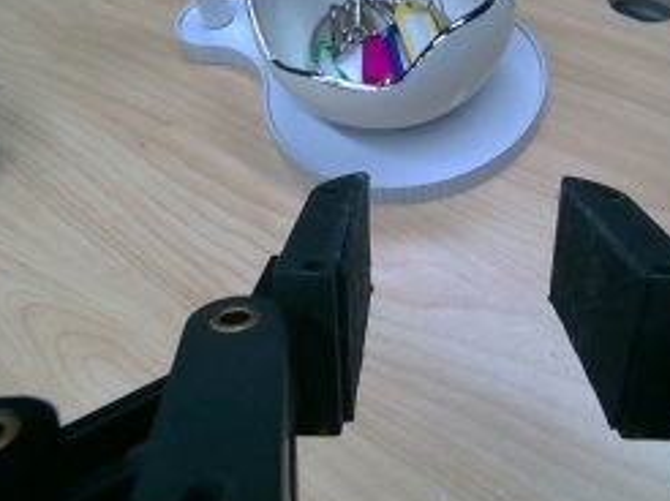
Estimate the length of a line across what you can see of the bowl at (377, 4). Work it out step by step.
Physical size: about 13.2 cm
Edge pixels: (249, 4), (513, 4)
Size in the image = 513 - 249 = 264 px
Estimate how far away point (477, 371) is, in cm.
26.4
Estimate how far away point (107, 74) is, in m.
0.40
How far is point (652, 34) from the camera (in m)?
0.38
